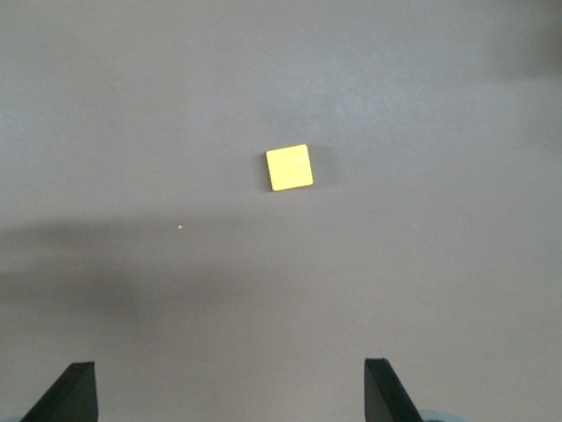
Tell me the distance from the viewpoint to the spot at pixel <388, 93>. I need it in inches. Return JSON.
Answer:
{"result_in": 22.9}
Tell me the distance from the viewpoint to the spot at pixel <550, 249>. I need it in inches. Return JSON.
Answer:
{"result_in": 24.0}
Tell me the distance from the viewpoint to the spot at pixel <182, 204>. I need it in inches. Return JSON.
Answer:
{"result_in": 23.6}
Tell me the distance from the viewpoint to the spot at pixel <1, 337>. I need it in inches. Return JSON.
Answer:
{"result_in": 24.5}
